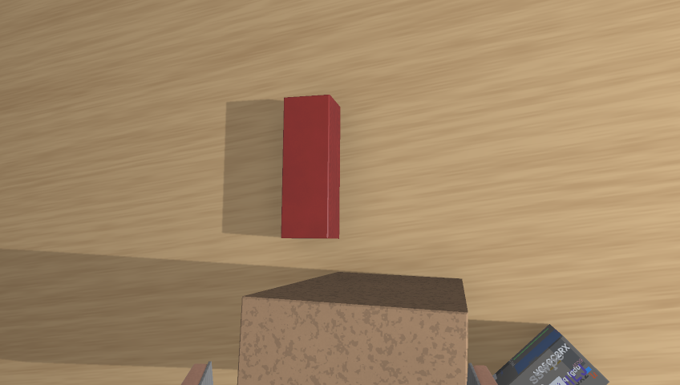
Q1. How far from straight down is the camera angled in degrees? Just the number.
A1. 15

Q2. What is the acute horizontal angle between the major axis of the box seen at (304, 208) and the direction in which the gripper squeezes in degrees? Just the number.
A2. 90

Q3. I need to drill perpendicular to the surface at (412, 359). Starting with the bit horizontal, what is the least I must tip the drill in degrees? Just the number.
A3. 90

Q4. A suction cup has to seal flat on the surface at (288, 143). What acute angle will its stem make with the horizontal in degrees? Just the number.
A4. 90

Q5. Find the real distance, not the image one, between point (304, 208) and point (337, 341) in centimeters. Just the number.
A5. 18.1

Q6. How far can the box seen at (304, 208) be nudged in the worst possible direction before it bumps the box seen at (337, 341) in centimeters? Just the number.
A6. 2.8

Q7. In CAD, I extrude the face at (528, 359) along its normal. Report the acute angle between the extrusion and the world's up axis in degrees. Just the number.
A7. 89

